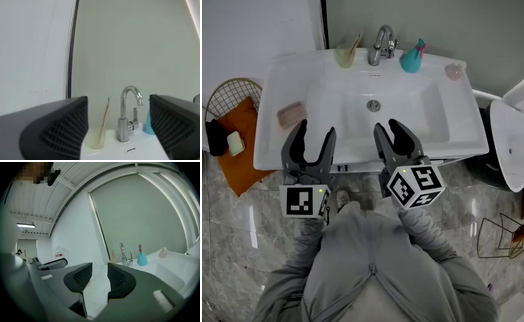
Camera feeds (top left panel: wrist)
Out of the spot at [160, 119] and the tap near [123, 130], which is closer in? The spot at [160, 119].
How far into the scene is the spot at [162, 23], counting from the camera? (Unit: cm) 91 cm.
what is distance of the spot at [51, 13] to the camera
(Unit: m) 0.53 m.
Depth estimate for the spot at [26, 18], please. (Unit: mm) 504 mm.
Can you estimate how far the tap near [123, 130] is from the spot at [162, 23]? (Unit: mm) 999 mm.
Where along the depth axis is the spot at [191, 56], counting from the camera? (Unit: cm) 97 cm.
